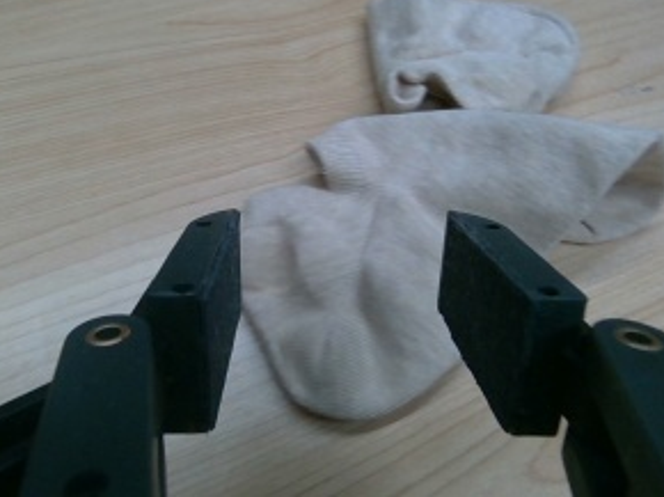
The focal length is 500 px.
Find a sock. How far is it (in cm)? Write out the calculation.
Position in the image: (465, 53)
Endpoints: (369, 44), (575, 44)
Apparent size = 575 - 369 = 206 px
Actual size: about 8.4 cm
Distance = focal length * actual size / apparent size = 500 * 8.4 / 206 = 20.4 cm
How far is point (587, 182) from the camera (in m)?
0.150
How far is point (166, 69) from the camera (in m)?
0.217
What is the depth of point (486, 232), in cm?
9.2
